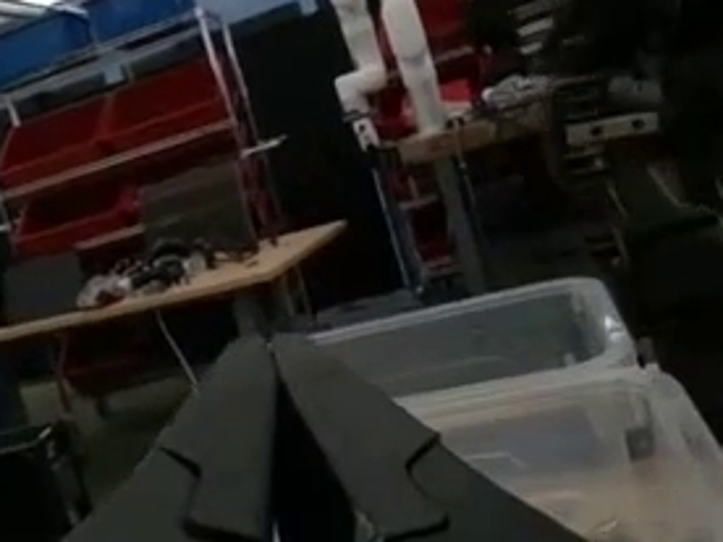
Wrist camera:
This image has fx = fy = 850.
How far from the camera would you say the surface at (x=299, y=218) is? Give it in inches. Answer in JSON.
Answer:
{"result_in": 141.4}
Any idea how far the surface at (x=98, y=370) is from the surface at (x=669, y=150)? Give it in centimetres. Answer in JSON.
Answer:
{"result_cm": 300.1}
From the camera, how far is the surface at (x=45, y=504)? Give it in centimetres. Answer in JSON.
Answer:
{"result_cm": 219.8}
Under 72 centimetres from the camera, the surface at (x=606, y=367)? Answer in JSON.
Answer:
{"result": true}
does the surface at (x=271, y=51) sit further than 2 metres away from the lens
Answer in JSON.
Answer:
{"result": true}
